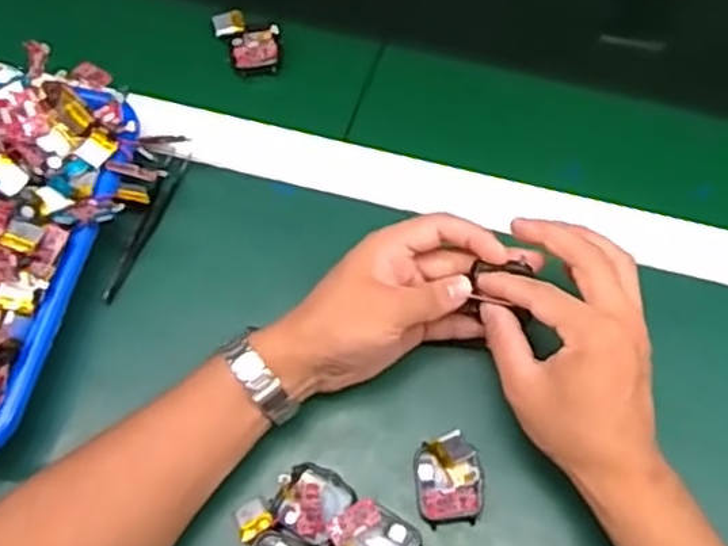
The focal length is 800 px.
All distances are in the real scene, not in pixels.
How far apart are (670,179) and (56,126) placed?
0.412m

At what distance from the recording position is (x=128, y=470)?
42.2cm

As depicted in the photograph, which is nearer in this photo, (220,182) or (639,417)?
(639,417)

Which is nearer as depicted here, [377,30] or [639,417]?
[639,417]

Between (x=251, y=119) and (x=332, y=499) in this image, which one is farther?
(x=251, y=119)

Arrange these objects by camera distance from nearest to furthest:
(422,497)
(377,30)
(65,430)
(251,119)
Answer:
(422,497), (65,430), (251,119), (377,30)

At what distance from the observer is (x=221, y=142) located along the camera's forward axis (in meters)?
0.578

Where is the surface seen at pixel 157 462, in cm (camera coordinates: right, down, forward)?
(-10.4, 9.7, 42.7)

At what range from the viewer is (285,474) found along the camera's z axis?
0.472 m

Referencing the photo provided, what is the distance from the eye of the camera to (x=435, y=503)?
458mm

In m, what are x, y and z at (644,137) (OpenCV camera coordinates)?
(0.196, -0.095, 0.542)

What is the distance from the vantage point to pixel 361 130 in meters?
0.579

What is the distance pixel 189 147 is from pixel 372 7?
0.324 meters

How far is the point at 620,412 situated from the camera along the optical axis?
400 mm

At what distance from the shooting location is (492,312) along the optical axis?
0.447 m

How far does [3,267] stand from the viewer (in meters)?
0.485

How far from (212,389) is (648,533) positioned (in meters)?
0.236

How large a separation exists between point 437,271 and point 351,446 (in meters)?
0.116

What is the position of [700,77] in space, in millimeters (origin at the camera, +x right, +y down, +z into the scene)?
(470, -273, 1076)

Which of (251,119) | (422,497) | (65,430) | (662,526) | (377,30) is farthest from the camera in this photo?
(377,30)

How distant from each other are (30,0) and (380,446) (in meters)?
0.535

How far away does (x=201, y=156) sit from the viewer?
0.570m

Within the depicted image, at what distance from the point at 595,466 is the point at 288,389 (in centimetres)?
17.2
